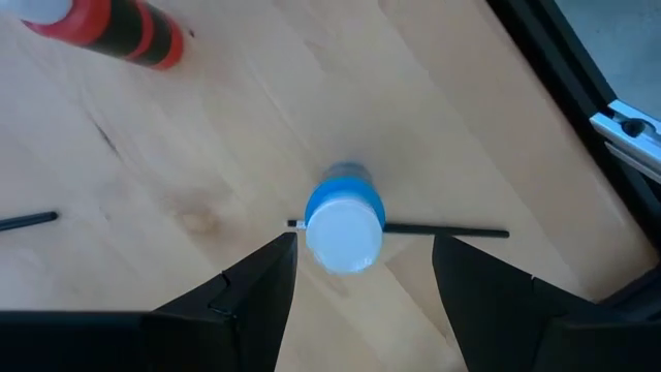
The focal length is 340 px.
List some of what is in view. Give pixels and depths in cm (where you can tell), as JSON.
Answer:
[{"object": "thin dark paintbrush", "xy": [453, 231]}, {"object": "small blue paint bottle", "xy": [346, 219], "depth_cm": 11.5}]

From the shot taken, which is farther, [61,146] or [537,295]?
[61,146]

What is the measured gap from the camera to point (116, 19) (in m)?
0.144

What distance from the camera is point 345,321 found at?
0.231 meters

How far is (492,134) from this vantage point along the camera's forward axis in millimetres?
205

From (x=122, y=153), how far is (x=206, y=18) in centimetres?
10.2

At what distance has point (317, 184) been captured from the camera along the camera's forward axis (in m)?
0.215

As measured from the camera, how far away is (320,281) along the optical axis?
227mm

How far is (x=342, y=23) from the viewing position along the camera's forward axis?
0.197 metres

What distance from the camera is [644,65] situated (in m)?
0.192

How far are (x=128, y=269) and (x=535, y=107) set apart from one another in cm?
28.8

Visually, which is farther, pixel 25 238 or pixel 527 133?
pixel 25 238

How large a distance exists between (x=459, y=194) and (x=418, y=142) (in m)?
0.043

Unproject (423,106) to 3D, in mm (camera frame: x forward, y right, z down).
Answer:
(204, 55, -50)

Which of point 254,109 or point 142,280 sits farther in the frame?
point 142,280

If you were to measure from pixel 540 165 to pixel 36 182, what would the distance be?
0.331 m

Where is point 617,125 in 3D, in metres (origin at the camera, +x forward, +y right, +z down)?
(0.188, 0.161, -0.036)

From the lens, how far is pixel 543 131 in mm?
203
